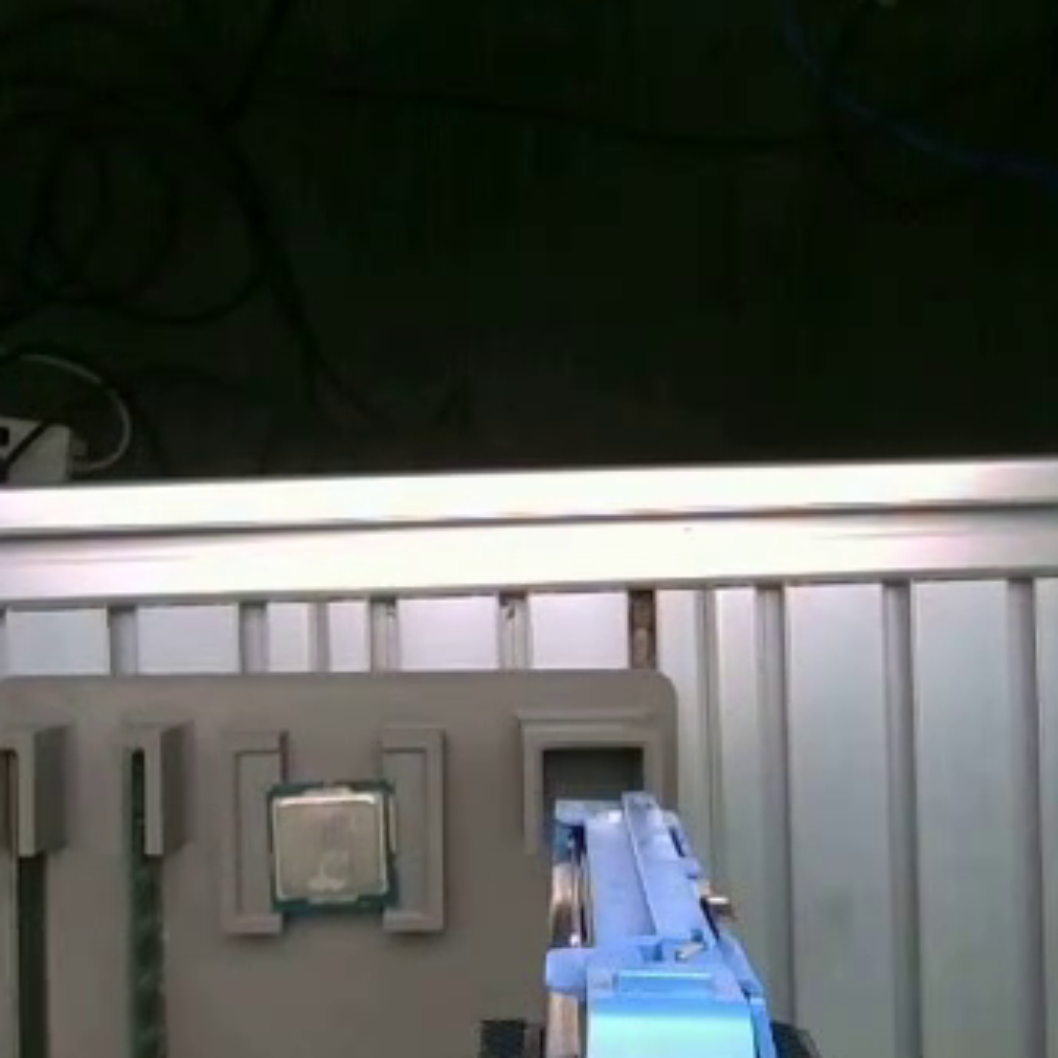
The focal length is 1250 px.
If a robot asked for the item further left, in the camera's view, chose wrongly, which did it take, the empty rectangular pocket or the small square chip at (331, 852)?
the empty rectangular pocket
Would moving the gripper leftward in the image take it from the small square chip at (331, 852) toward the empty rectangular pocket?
no
